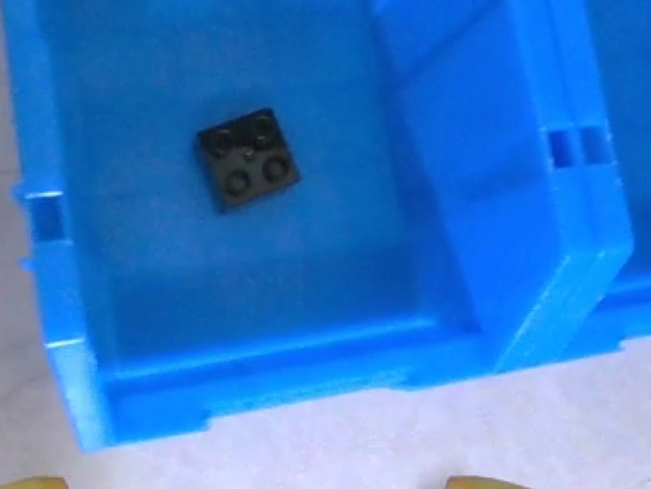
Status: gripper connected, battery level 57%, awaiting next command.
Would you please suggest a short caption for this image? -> Dark square block in a blue bin
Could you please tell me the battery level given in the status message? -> 57%
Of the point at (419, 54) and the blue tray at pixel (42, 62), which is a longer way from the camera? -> The point at (419, 54).
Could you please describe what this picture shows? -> A small dark square block with four round marks on its face lies inside a blue plastic bin on a pale surface, with part of another blue bin to the right and yellowish gripper tips at the bottom edge.
